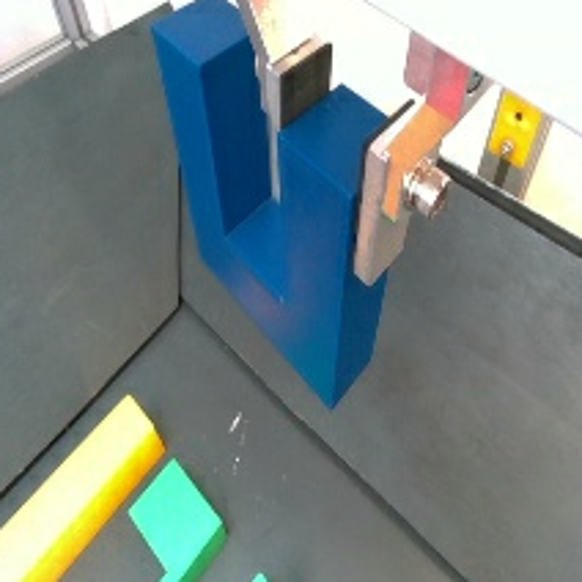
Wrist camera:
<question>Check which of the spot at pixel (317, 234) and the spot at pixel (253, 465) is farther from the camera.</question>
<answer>spot at pixel (253, 465)</answer>
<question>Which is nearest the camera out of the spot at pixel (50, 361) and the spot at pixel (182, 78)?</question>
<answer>spot at pixel (182, 78)</answer>
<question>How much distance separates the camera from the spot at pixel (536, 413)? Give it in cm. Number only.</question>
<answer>30.1</answer>
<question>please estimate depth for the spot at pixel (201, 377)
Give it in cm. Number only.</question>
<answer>42.8</answer>
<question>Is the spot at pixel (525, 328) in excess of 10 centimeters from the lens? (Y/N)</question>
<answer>Y</answer>
